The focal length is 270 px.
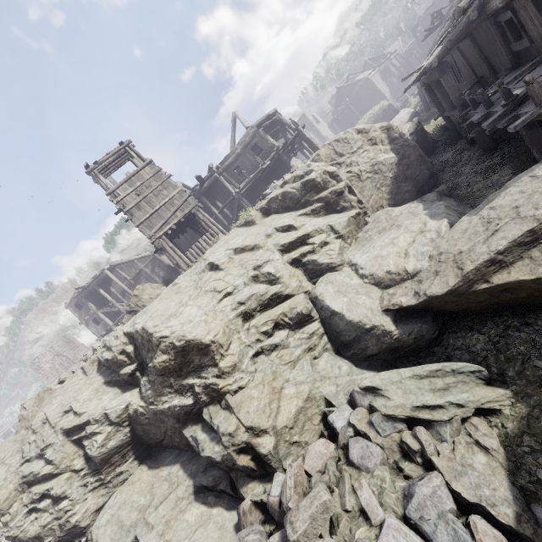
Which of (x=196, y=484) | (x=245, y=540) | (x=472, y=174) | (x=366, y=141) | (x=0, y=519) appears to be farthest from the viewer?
(x=366, y=141)

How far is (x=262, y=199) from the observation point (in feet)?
54.2

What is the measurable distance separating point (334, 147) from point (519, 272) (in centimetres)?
1150

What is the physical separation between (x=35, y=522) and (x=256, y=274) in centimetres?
1042

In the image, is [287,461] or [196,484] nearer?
[287,461]

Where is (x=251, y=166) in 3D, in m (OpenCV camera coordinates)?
(-1.67, -9.19, 23.81)

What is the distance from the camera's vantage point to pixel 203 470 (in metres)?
8.25

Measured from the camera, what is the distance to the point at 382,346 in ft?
24.6

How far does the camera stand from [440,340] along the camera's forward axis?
732 cm

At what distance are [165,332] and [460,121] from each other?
53.8 feet

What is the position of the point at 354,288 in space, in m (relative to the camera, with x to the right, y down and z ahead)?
(2.67, 0.56, 8.68)

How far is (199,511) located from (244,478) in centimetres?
180

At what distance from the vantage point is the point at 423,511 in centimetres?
427

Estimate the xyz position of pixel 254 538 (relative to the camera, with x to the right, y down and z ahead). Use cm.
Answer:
(-36, 578, 586)

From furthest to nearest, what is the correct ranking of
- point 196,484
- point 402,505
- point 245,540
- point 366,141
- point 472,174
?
point 366,141 > point 472,174 > point 196,484 > point 245,540 > point 402,505

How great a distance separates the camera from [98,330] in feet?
110

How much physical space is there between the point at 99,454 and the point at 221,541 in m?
4.67

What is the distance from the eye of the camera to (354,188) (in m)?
13.3

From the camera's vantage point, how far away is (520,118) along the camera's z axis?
7129 mm

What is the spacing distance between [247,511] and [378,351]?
5137mm

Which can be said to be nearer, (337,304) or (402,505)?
(402,505)

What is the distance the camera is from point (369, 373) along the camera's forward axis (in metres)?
7.69

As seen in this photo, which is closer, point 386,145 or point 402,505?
point 402,505
